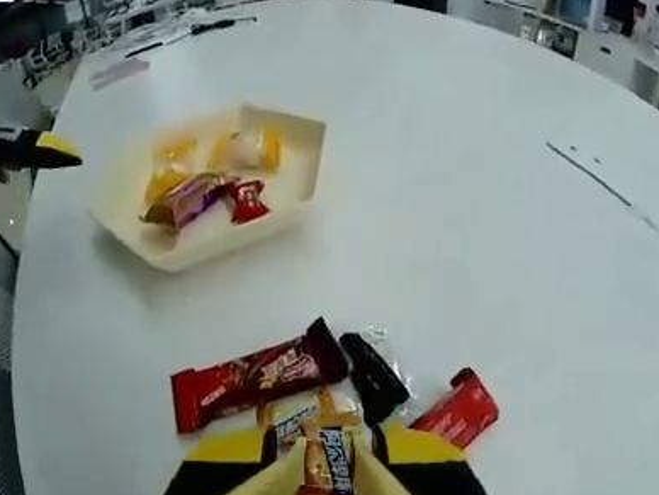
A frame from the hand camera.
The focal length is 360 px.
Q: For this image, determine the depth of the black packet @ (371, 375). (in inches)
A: Approximately 6.9 inches.
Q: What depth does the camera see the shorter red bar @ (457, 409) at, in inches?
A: Approximately 6.1 inches.
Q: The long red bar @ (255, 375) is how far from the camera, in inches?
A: Approximately 6.9 inches.
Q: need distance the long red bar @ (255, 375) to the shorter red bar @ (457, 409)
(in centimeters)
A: Approximately 10.5 centimeters.
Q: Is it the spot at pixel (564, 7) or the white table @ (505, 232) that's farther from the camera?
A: The spot at pixel (564, 7).
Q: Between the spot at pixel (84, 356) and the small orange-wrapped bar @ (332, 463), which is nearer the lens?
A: The small orange-wrapped bar @ (332, 463).
